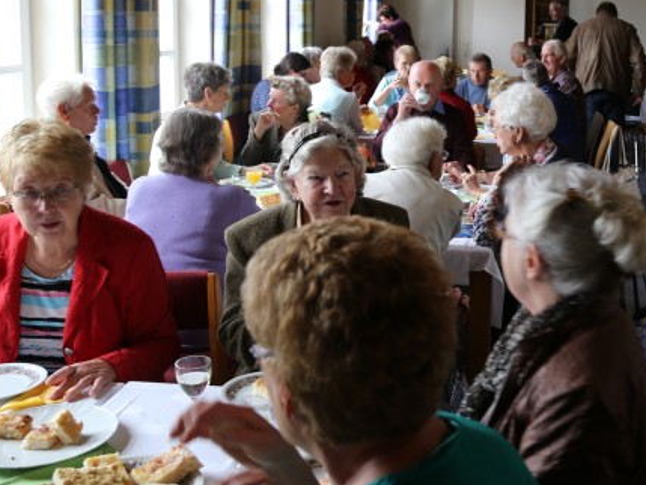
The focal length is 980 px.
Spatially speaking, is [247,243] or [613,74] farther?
[613,74]

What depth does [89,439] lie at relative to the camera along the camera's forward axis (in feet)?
6.50

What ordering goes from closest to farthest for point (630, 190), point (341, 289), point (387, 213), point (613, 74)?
point (341, 289), point (630, 190), point (387, 213), point (613, 74)

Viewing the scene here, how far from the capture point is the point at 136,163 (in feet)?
16.9

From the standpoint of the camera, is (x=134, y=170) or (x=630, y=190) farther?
(x=134, y=170)

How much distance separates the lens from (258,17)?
755 cm

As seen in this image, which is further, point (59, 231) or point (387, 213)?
point (387, 213)

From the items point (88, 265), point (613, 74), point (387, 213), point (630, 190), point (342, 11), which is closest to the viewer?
point (630, 190)

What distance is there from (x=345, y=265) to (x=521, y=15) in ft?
45.0

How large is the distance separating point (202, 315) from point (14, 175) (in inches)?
25.3

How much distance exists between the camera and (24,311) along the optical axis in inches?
103

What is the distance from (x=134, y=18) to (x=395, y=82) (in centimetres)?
279

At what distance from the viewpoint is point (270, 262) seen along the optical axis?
1.24m

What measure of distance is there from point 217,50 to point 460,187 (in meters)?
2.71

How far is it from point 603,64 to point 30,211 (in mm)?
7920

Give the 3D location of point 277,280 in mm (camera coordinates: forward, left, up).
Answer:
(1205, 55, -47)

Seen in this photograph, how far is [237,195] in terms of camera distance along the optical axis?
352cm

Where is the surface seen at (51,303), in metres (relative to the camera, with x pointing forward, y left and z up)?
(2.61, 0.70, -0.16)

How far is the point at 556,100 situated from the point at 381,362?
5061 mm

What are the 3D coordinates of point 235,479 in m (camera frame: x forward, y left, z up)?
(1.23, 0.11, -0.29)

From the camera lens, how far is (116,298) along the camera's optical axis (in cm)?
259

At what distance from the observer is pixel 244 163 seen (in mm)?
5812

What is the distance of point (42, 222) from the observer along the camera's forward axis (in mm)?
2536
